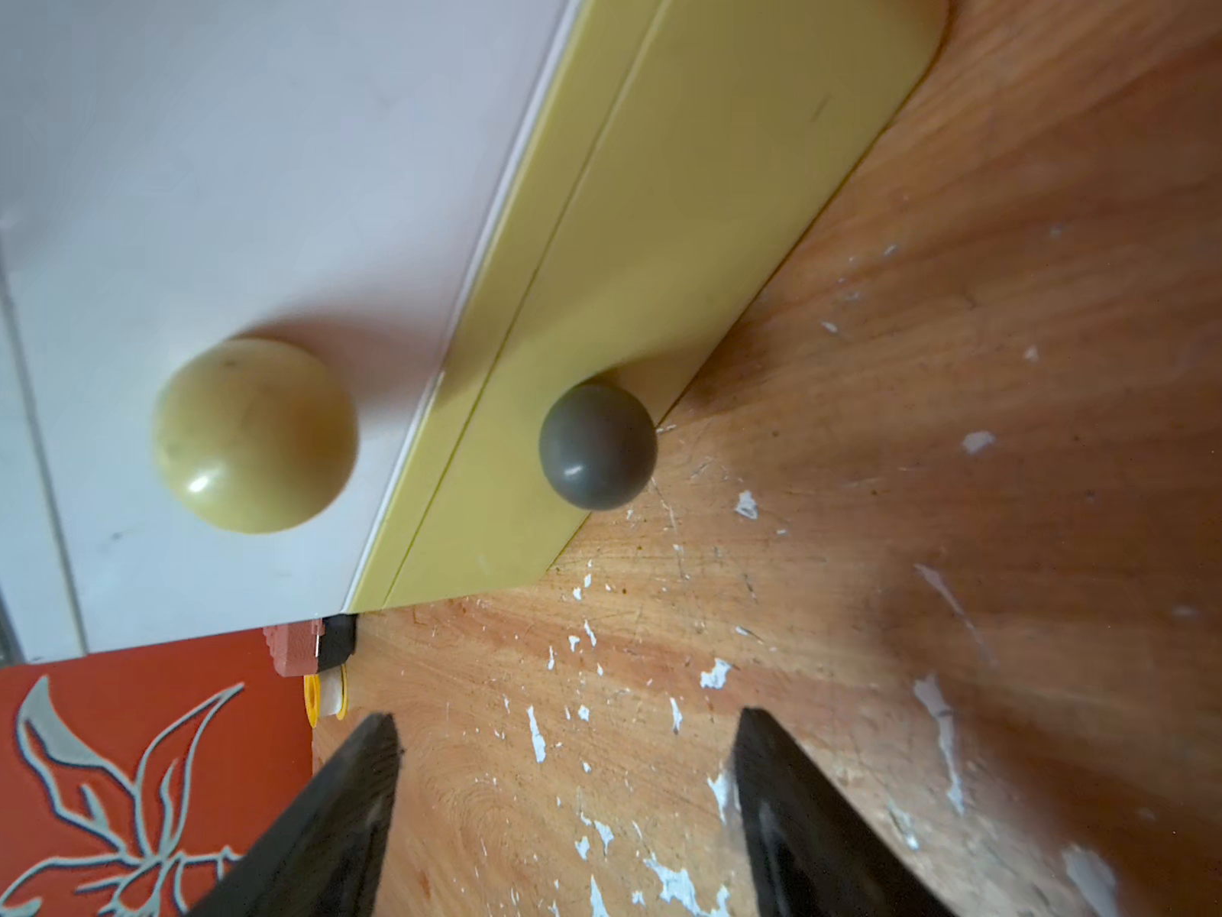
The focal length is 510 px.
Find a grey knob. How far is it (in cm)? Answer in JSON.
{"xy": [597, 434], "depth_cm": 11.6}
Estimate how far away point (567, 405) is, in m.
0.120
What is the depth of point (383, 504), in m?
0.130
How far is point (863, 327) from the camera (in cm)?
10.9
